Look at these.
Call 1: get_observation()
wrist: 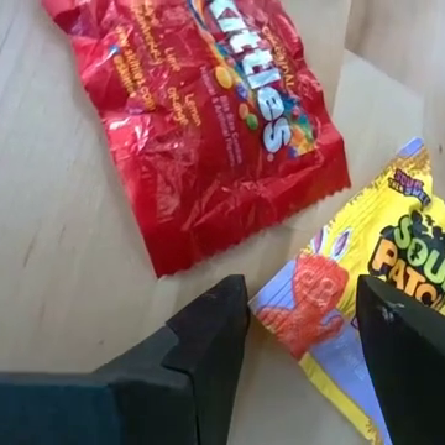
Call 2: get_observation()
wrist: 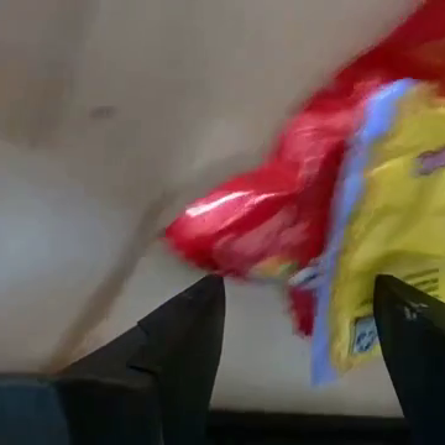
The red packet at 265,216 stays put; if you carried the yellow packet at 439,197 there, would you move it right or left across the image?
Left.
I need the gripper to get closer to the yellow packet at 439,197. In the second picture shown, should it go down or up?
Up.
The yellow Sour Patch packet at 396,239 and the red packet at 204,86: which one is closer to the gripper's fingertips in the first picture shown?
The yellow Sour Patch packet.
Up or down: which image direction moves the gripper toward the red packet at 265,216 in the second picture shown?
Up.
